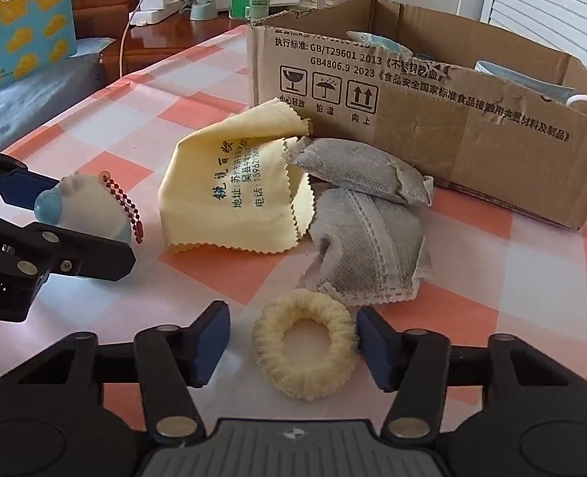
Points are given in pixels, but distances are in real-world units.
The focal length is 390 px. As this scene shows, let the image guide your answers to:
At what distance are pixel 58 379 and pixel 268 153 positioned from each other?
6.94 inches

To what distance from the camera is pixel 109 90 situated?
34.5 centimetres

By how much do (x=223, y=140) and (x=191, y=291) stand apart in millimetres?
99

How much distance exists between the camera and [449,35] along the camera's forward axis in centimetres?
38.4

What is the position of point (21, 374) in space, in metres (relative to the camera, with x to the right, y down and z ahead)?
(-0.057, 0.029, 0.065)

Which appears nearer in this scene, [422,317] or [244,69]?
[422,317]

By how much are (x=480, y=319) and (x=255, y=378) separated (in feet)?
0.36

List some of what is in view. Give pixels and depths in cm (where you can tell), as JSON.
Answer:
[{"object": "fluffy hair ring", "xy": [305, 351]}, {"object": "grey pouches", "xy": [366, 240], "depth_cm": 17.8}]

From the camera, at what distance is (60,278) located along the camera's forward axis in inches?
7.01

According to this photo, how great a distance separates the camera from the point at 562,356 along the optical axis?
15.4 cm

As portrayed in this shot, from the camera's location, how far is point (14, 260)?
0.320 feet

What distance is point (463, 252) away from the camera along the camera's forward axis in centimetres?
20.6

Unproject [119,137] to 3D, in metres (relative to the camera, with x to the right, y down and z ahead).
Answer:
(-0.135, -0.077, 0.278)

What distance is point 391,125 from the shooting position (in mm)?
236

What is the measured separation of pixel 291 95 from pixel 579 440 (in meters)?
0.26

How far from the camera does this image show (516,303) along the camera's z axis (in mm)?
179

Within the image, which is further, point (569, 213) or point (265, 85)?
point (265, 85)

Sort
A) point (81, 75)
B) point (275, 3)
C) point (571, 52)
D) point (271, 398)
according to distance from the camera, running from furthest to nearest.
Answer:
point (275, 3)
point (81, 75)
point (571, 52)
point (271, 398)
